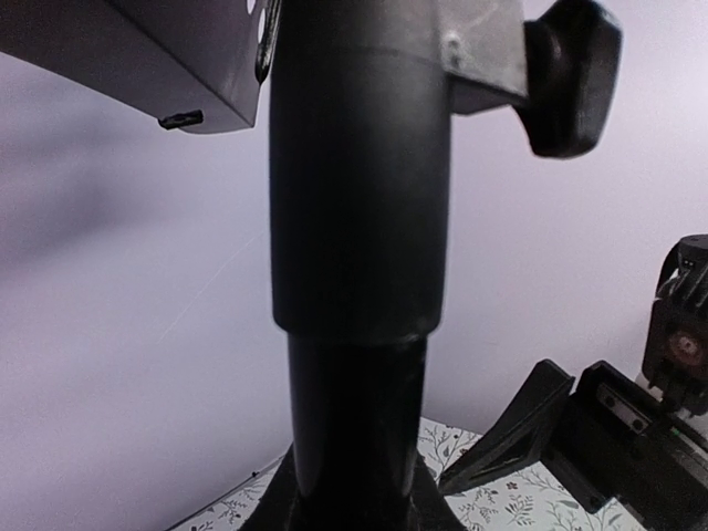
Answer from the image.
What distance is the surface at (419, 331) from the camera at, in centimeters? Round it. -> 4
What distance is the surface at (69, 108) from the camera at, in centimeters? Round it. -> 25
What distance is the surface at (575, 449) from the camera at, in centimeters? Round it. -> 16
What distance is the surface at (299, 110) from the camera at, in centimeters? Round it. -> 4
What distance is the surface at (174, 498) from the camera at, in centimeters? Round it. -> 37
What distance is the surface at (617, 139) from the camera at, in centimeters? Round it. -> 44
